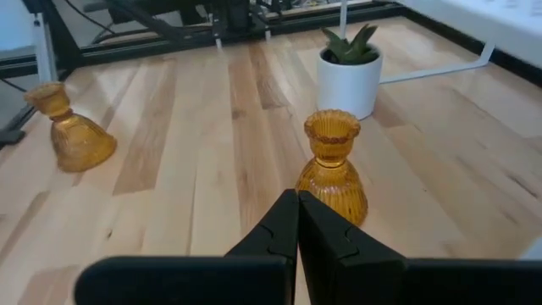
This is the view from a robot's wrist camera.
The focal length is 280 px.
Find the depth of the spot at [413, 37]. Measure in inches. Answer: 20.4 inches, roughly.
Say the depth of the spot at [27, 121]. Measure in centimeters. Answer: The depth is 41.9 centimeters.
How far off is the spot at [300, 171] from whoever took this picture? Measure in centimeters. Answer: Somewhere near 28.5 centimeters.
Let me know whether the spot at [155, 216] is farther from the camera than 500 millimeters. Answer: no
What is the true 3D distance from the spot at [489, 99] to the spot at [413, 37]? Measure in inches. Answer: Best guess: 9.0 inches.
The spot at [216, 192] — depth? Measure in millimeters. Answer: Its depth is about 274 millimeters.
